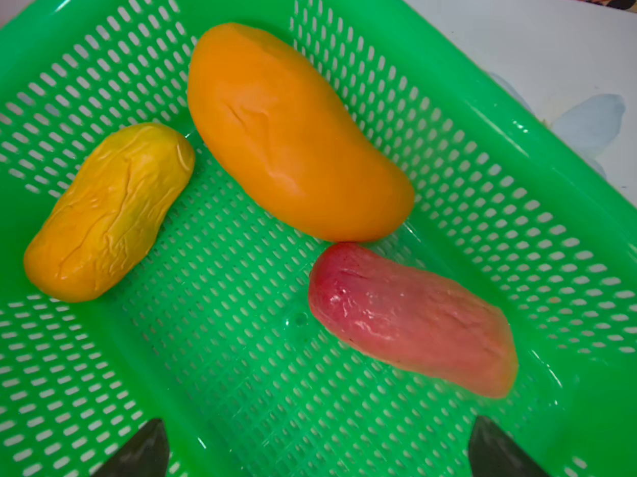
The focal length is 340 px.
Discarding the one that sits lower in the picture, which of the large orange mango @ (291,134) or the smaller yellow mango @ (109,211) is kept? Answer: the large orange mango
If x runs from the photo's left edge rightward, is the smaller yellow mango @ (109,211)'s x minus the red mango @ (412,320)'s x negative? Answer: yes
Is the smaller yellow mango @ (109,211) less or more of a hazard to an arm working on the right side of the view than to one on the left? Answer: less
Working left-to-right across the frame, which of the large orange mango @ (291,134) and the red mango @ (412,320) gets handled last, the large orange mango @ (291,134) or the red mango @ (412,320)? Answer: the red mango
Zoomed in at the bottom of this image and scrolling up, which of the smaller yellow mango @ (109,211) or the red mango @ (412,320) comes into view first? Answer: the red mango
